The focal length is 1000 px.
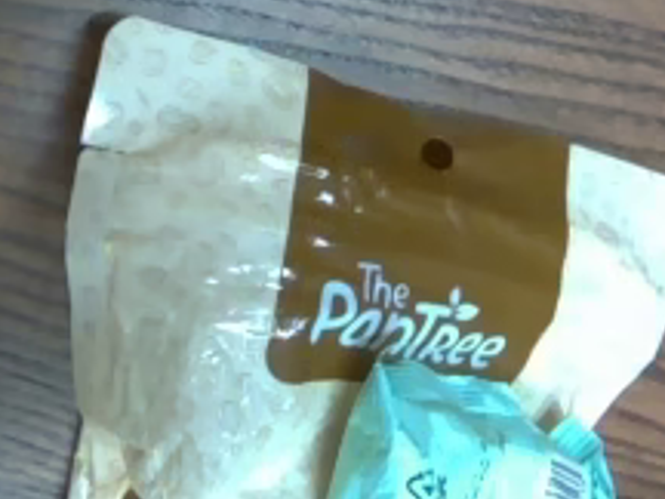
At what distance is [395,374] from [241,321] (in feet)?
0.12

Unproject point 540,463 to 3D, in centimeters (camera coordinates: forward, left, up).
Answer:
(22.6, -4.3, -4.5)

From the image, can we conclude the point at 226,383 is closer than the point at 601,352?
Yes

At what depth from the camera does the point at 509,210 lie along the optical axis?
22.7 cm

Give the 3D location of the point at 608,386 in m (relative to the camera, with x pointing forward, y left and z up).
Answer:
(0.258, -0.065, -0.033)

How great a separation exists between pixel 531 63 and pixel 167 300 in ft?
0.35

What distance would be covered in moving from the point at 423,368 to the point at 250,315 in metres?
0.04

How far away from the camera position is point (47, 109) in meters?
0.21

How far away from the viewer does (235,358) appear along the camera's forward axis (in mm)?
197

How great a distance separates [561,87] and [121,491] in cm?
13.9

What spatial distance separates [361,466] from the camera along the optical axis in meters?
0.20

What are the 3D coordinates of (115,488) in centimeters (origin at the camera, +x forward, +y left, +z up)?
(22.7, 5.0, -5.5)

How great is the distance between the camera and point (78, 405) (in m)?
0.21

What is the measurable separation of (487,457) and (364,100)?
0.08m

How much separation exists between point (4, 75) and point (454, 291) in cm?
10.7

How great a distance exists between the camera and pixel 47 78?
0.21m

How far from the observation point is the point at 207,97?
7.82 inches

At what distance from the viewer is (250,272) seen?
0.645 feet

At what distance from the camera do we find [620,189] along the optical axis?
0.25 metres

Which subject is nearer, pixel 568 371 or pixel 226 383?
pixel 226 383
